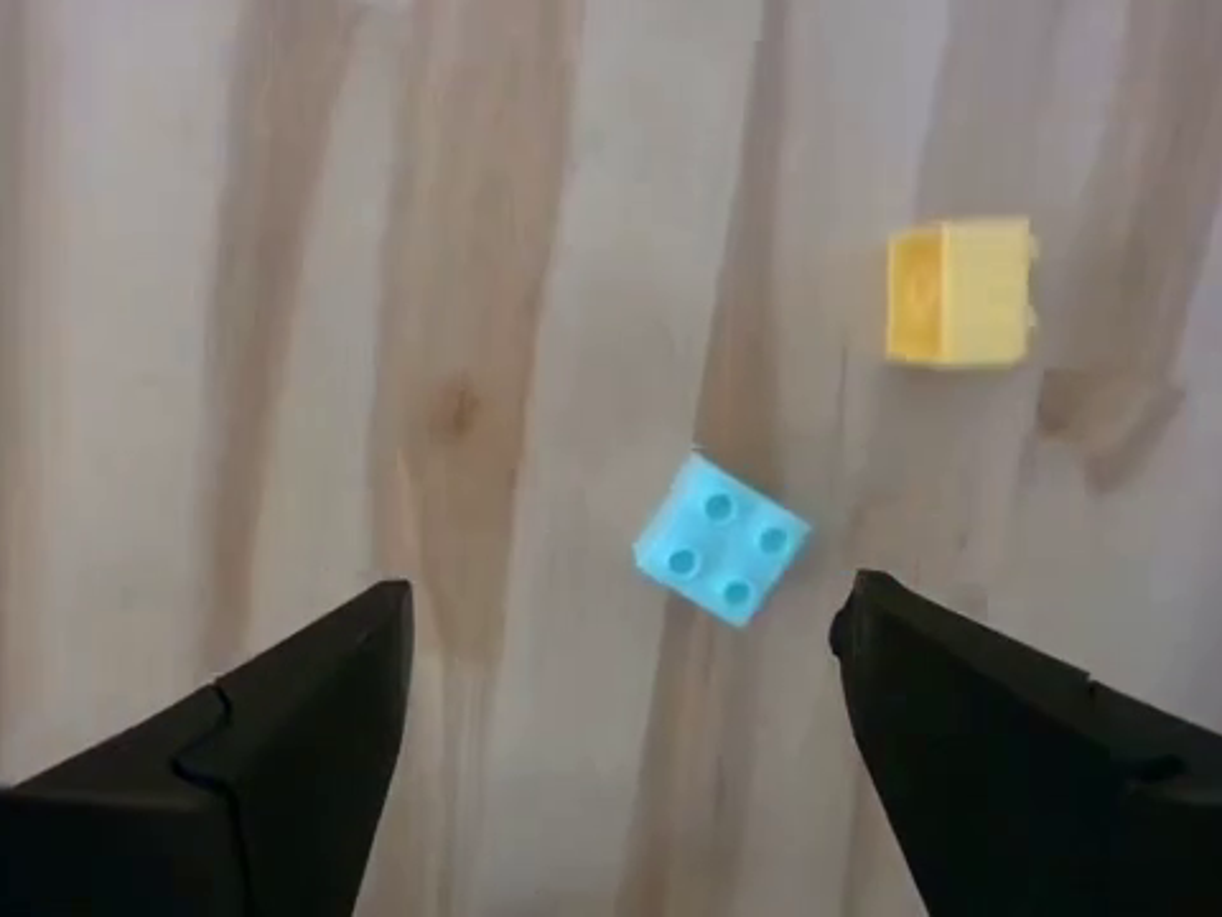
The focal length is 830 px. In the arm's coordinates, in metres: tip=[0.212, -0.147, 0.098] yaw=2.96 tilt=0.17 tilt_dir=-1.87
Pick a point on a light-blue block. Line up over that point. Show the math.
Light-blue block: at (721, 541)
Spot straight below the gripper: (577, 461)
Offset right in the picture ≈ 0.036 m
Offset up in the picture ≈ -0.017 m
Picture right, in the arm's axes = (cos(yaw), sin(yaw)) = (cos(2.96), sin(2.96)) = (-0.984, 0.181)
Picture up, in the arm's axes = (-sin(yaw), cos(yaw)) = (-0.181, -0.984)
Move = offset right × picture right + offset up × picture up = 0.036 × (-0.984, 0.181) + (-0.017) × (-0.181, -0.984) = (-0.032, 0.023) m
Goal = tip + move = (0.212, -0.147) + (-0.032, 0.023) = (0.180, -0.124) m
Length of the move = √((-0.032)² + 0.023²) = 0.039 m
Lined up to begin with (within 0.02 m)? 0.039 ≥ 0.02, so no
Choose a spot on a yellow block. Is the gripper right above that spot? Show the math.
Yellow block: at (961, 286)
Spot straight below the gripper: (577, 461)
Offset right in the picture ≈ 0.085 m
Offset up in the picture ≈ 0.045 m
Picture right, in the arm's axes = (cos(yaw), sin(yaw)) = (cos(2.96), sin(2.96)) = (-0.984, 0.181)
Picture up, in the arm's axes = (-sin(yaw), cos(yaw)) = (-0.181, -0.984)
Move = offset right × picture right + offset up × picture up = 0.085 × (-0.984, 0.181) + 0.045 × (-0.181, -0.984) = (-0.092, -0.029) m
Goal = tip + move = (0.212, -0.147) + (-0.092, -0.029) = (0.120, -0.176) m
Length of the move = √((-0.092)² + (-0.029)²) = 0.096 m
Lined up (within 0.02 m)? 0.096 ≥ 0.02, so no
